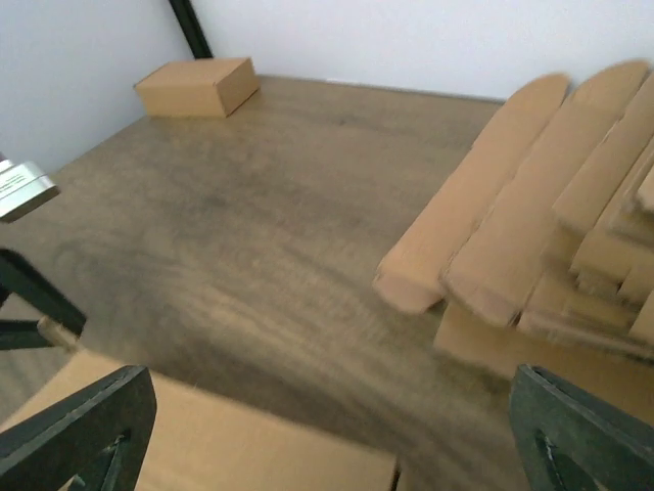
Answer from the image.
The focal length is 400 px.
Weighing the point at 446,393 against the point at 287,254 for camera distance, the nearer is the point at 446,393.
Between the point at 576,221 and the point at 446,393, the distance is 14 cm.
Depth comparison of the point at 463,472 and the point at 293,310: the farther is the point at 293,310.
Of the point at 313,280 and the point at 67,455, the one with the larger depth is the point at 313,280.
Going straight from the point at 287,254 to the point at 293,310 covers 6 cm.
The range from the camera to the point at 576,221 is 26 cm.
